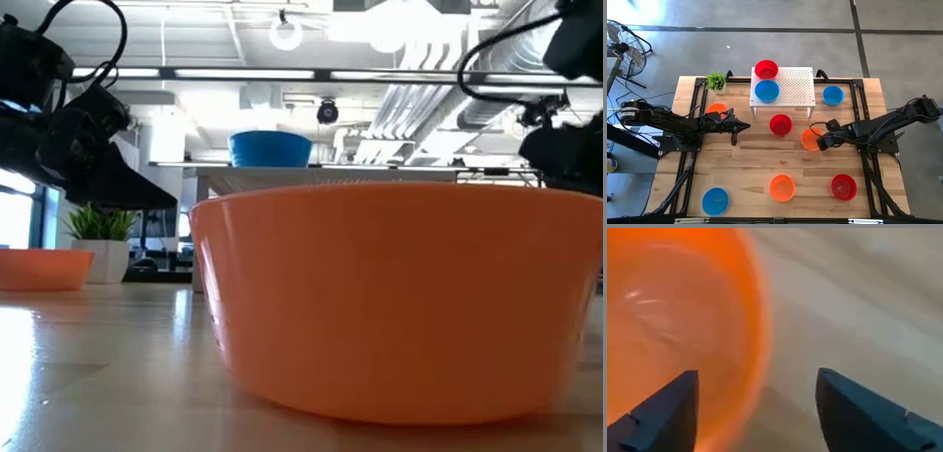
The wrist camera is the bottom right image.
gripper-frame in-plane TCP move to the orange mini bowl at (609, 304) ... 6.1 centimeters to the left, 1.5 centimeters up
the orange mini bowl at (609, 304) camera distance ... 14.1 centimeters
